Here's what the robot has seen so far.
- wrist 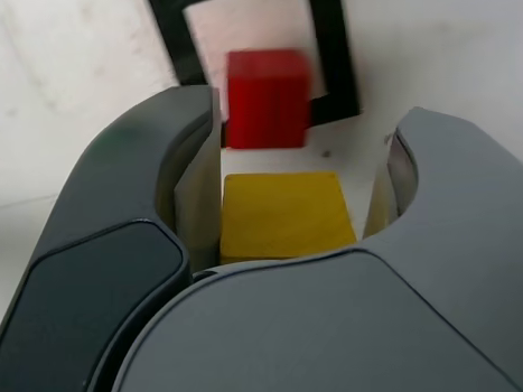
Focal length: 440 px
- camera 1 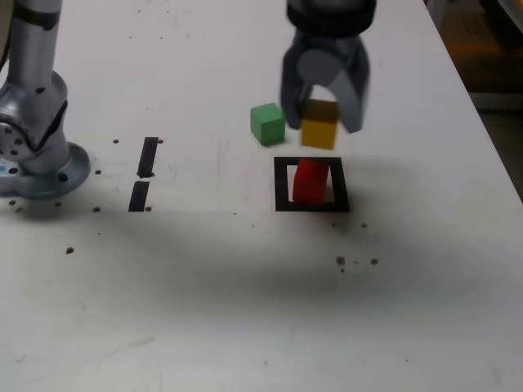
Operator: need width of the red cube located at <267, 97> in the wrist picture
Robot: 3.9 cm
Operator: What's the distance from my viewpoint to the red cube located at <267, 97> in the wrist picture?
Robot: 20.8 cm
